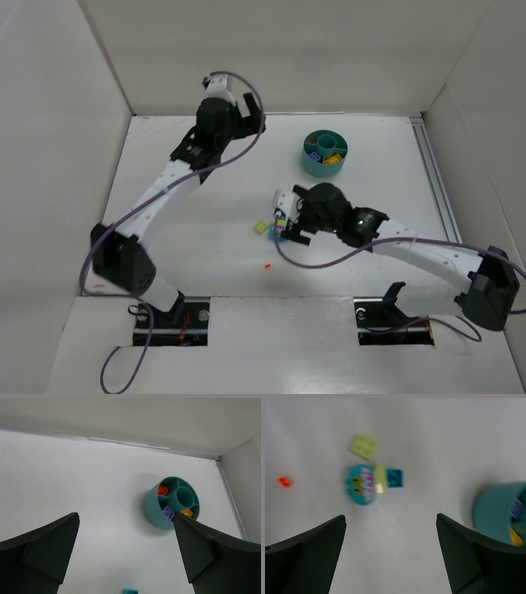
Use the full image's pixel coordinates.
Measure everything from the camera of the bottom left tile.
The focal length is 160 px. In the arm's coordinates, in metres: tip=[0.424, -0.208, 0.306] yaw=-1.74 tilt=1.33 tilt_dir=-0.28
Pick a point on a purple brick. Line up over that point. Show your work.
Purple brick: pixel (167, 514)
Spot straight below the gripper: (82, 549)
Offset right in the picture ≈ 0.208 m
Offset up in the picture ≈ 0.091 m
Picture right, in the arm's axes = (cos(yaw), sin(yaw)) = (cos(-1.74), sin(-1.74)) = (-0.168, -0.986)
Picture up, in the arm's axes = (-sin(yaw), cos(yaw)) = (0.986, -0.168)
Move = offset right × picture right + offset up × picture up = 0.208 × (-0.168, -0.986) + 0.091 × (0.986, -0.168) = (0.055, -0.220) m
Target = tip + move = (0.424, -0.208) + (0.055, -0.220) = (0.479, -0.428) m
Length of the move = √(0.055² + (-0.220)²) = 0.227 m
Lined up before the move (within 0.02 m)? 0.227 ≥ 0.02, so no
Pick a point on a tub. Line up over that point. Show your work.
Tub: pixel (157, 509)
Spot straight below the gripper: (82, 549)
Offset right in the picture ≈ 0.173 m
Offset up in the picture ≈ 0.100 m
Picture right, in the arm's axes = (cos(yaw), sin(yaw)) = (cos(-1.74), sin(-1.74)) = (-0.168, -0.986)
Picture up, in the arm's axes = (-sin(yaw), cos(yaw)) = (0.986, -0.168)
Move = offset right × picture right + offset up × picture up = 0.173 × (-0.168, -0.986) + 0.100 × (0.986, -0.168) = (0.070, -0.187) m
Target = tip + move = (0.424, -0.208) + (0.070, -0.187) = (0.494, -0.395) m
Length of the move = √(0.070² + (-0.187)²) = 0.200 m
Lined up before the move (within 0.02 m)? 0.200 ≥ 0.02, so no
